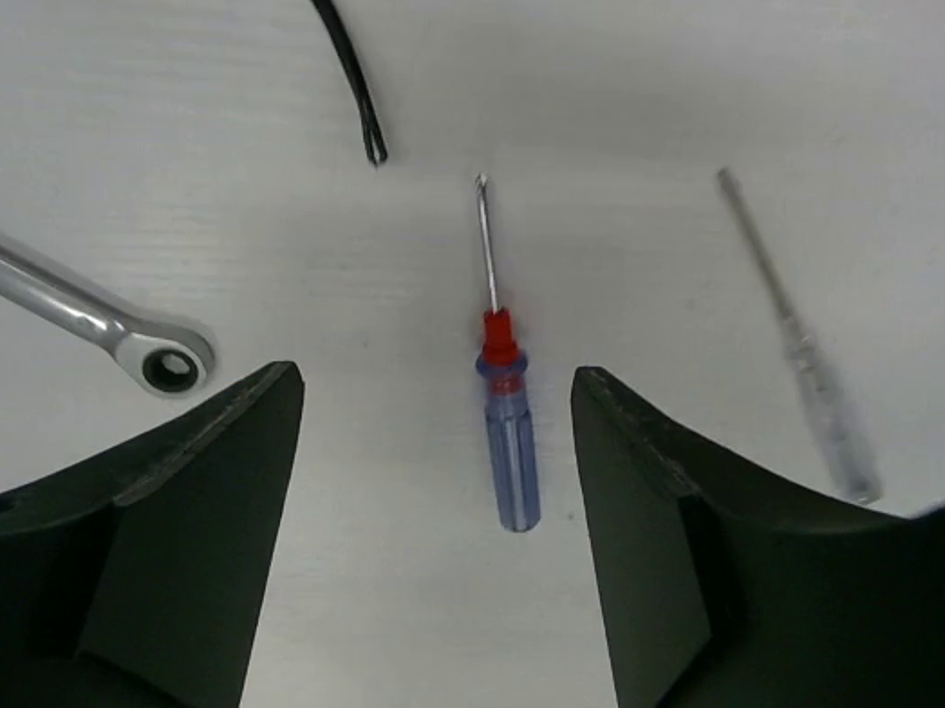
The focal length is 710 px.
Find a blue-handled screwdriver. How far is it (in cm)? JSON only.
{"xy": [505, 416], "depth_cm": 23.4}
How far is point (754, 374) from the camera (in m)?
0.24
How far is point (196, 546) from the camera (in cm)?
9.4
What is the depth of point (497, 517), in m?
0.26
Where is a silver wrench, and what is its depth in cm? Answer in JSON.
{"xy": [55, 307], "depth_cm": 21.1}
